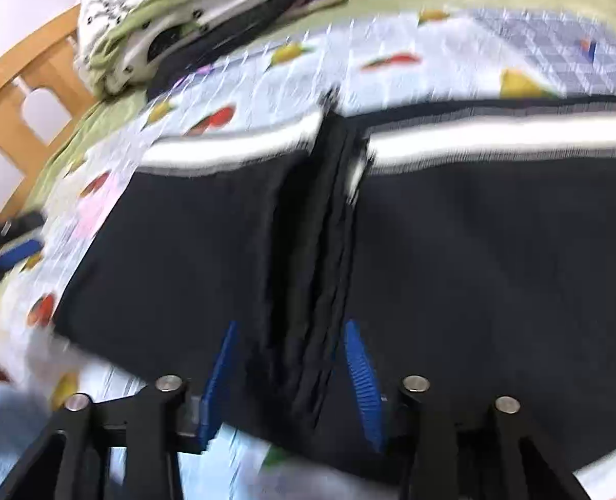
est. distance pixel (x=49, y=350) to the pants @ (x=491, y=264) (centimeters) = 41.2
the pants @ (x=491, y=264) depth (centimeters) = 15.8
nearer of pixel (x=49, y=350) and pixel (x=389, y=376) = pixel (x=389, y=376)
camera range to pixel (x=527, y=190) (centimeters) = 17.0
farther target (pixel (x=162, y=87), pixel (x=515, y=23)) = pixel (x=162, y=87)
camera proximity pixel (x=160, y=481) vs pixel (x=369, y=40) = pixel (x=160, y=481)
d(pixel (x=162, y=87), pixel (x=389, y=376)) (centimeters) = 71.3
pixel (x=527, y=190) ↔ pixel (x=160, y=481) distance (centimeters) = 23.0
